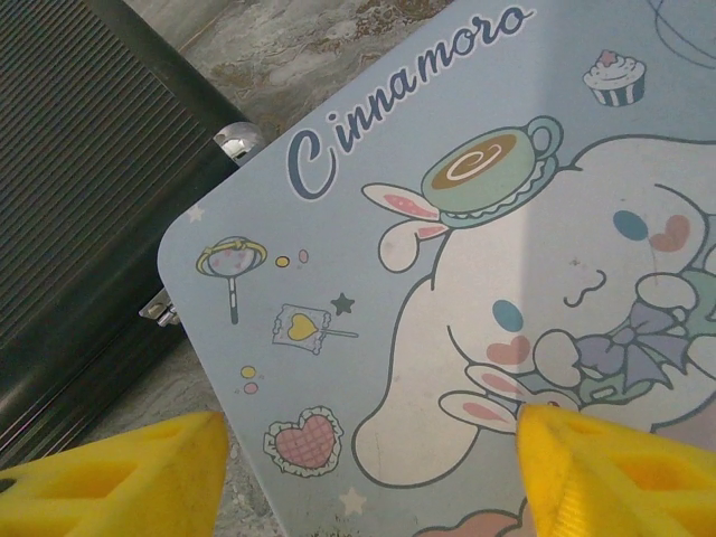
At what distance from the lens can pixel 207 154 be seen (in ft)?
0.49

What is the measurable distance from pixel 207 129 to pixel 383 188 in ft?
0.26

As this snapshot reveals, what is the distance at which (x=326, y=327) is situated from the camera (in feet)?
0.36

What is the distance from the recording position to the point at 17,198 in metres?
0.17

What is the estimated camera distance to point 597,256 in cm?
9.3

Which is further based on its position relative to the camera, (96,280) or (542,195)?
(96,280)

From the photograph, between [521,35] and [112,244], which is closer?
[521,35]

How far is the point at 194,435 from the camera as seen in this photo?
0.256 feet

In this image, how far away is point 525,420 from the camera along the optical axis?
0.09 metres

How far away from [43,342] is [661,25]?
0.20m

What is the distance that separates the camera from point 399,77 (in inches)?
4.60

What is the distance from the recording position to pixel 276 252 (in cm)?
12.0

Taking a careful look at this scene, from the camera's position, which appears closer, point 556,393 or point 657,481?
point 657,481

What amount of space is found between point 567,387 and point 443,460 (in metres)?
0.03

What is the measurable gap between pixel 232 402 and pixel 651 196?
10.7 cm

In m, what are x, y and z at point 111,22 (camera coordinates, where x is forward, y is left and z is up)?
(0.188, 0.109, 0.107)

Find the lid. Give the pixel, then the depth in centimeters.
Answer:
[448, 281], 10.2 centimeters

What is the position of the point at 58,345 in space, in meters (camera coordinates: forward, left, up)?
(0.148, 0.104, -0.026)
